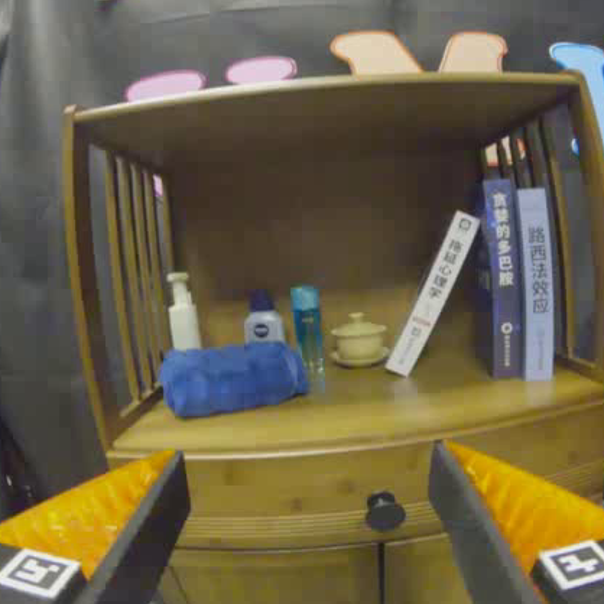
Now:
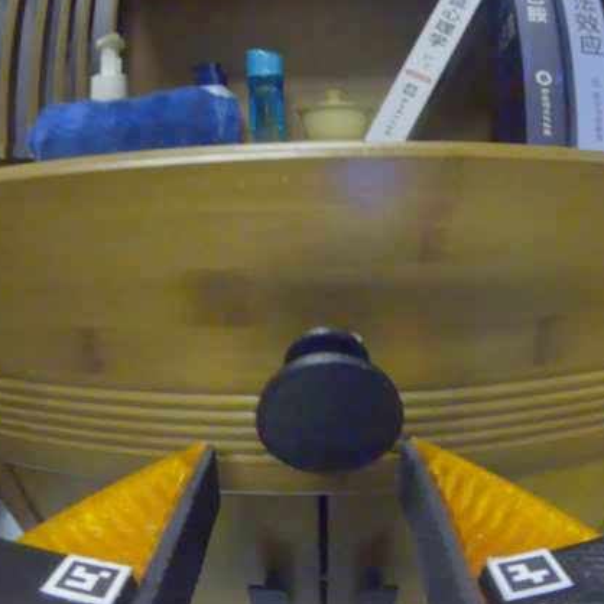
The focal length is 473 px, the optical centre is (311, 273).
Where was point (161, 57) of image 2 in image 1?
[210, 266]
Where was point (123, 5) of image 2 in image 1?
[173, 219]
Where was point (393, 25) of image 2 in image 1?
[400, 235]
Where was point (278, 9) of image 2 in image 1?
[303, 221]
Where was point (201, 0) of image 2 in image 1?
[239, 216]
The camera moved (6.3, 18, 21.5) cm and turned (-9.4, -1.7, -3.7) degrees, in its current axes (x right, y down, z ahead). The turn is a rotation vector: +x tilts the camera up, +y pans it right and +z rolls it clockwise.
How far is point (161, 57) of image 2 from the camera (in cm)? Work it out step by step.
Match in image 1: (210, 266)
Lens distortion: too large to triangulate
Estimated depth ≈ 53.4 cm
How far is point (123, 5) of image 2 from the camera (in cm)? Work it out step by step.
Match in image 1: (173, 219)
Lens distortion: too large to triangulate
Estimated depth ≈ 50.6 cm
